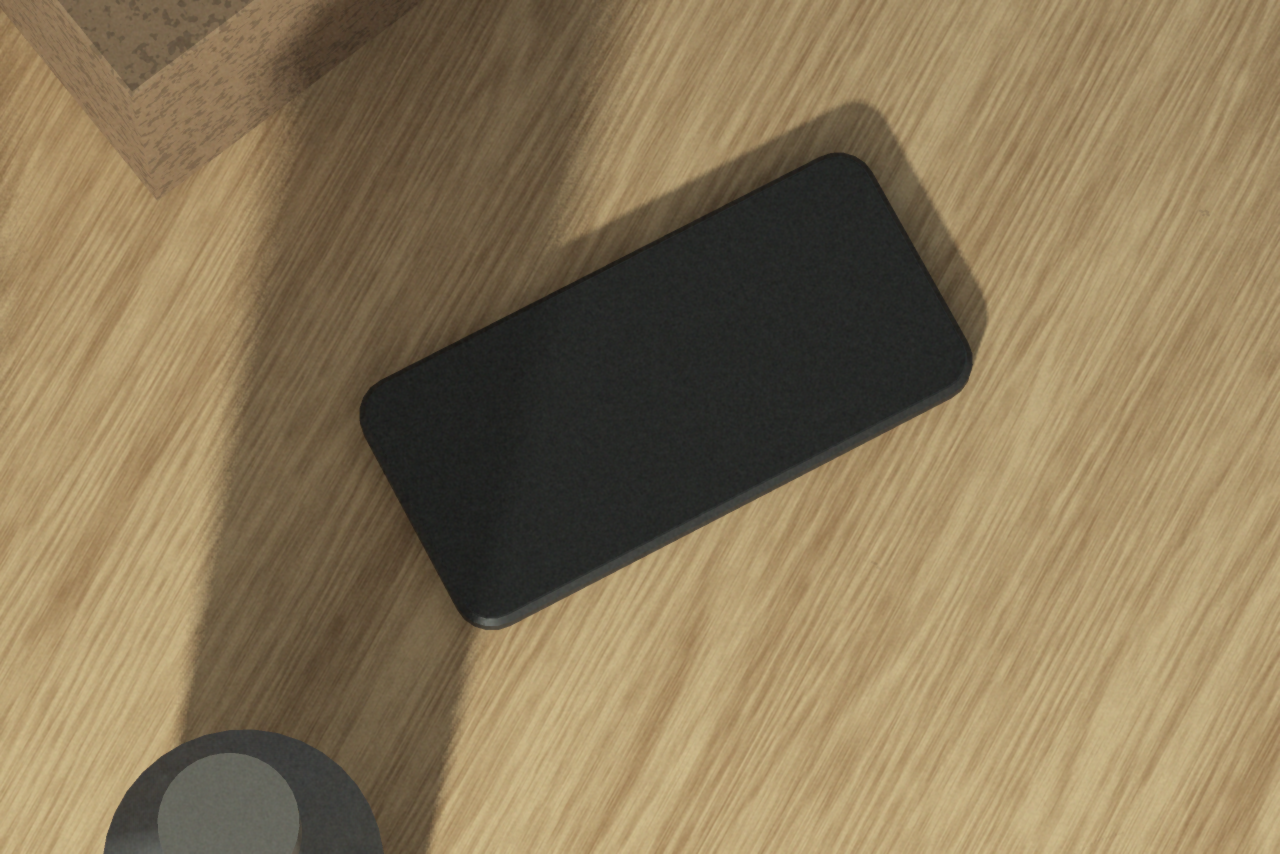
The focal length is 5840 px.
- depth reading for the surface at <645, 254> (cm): 145
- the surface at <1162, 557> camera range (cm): 144
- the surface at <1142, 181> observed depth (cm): 147
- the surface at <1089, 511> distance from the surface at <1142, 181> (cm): 9
